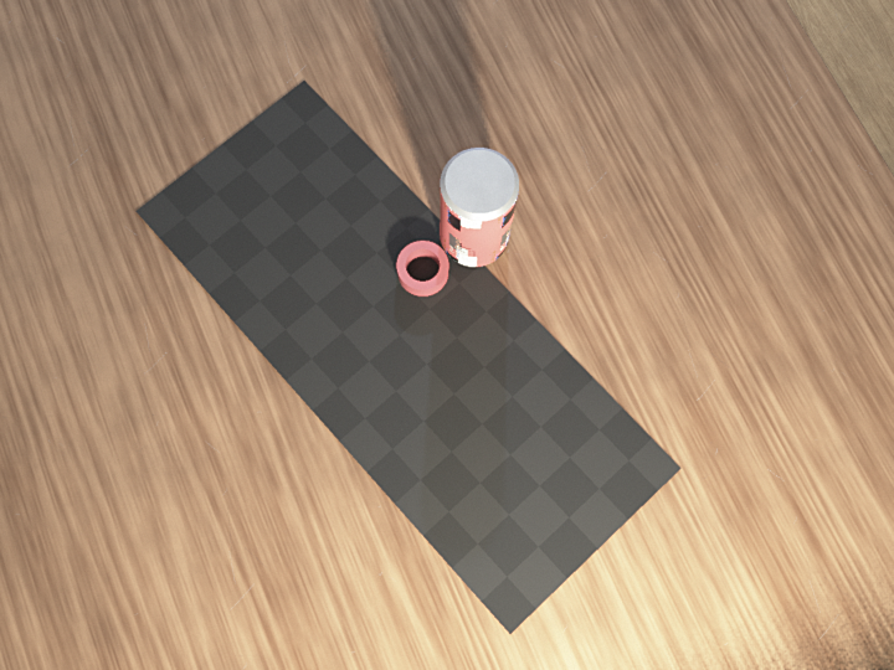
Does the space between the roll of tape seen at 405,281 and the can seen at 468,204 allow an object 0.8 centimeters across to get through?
No.
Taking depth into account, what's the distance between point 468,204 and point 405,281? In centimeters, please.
12.1 centimeters.
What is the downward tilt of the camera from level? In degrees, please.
75 degrees.
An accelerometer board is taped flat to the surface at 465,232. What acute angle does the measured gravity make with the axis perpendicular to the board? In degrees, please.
90 degrees.
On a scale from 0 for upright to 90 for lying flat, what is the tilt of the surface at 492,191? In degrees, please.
90 degrees.
